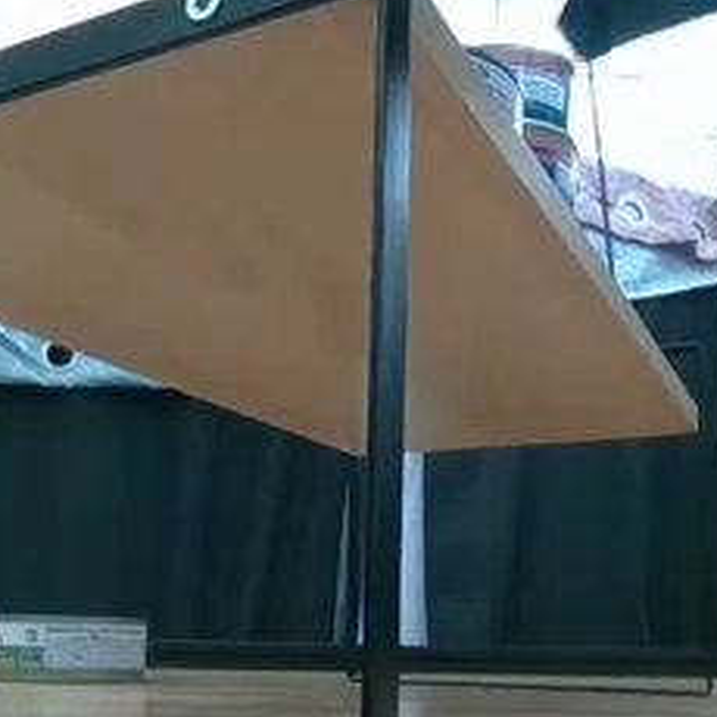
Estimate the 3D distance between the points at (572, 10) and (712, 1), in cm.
3.5
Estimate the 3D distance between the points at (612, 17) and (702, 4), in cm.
2.2
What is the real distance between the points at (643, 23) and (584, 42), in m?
0.01
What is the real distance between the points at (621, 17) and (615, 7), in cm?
0.3
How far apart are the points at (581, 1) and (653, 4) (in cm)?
2.2
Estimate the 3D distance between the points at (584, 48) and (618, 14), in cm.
1.3
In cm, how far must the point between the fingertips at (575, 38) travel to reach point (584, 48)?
0.8
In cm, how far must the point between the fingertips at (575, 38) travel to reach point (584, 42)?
0.8
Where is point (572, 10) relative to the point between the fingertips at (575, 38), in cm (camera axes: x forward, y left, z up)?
-0.7, 0.3, 0.4
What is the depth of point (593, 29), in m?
0.26
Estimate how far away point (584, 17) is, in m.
0.27
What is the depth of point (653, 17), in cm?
25.7
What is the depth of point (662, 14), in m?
0.26
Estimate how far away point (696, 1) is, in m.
0.26
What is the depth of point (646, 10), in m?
0.25
